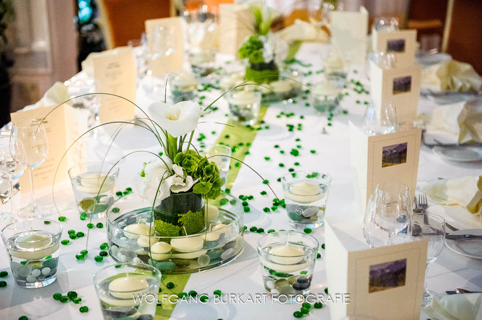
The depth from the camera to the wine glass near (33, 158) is 4.7 feet.
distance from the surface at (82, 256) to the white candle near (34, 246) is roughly 0.3 feet
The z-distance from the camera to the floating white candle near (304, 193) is 4.5 feet.
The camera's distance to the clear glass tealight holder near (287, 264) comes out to 3.8 feet.
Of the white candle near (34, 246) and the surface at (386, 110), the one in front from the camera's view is the white candle near (34, 246).
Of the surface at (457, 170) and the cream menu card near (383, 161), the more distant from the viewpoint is the surface at (457, 170).
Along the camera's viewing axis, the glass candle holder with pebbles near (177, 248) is 4.1 feet out.
